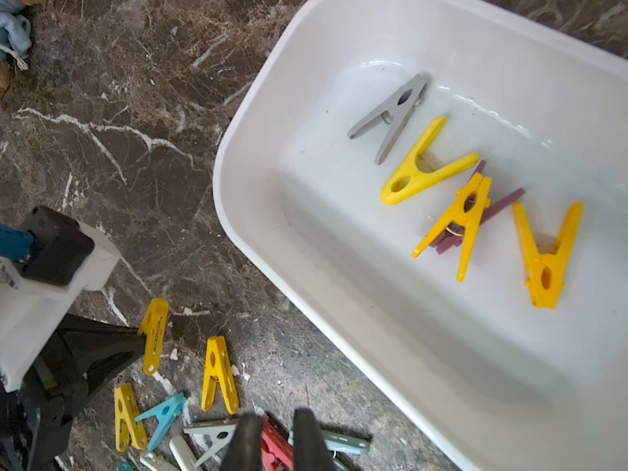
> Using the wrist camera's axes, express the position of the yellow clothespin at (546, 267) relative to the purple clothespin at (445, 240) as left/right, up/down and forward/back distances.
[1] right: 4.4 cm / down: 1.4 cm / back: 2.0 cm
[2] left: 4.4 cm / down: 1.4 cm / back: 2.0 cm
1
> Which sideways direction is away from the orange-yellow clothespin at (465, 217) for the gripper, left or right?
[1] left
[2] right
1
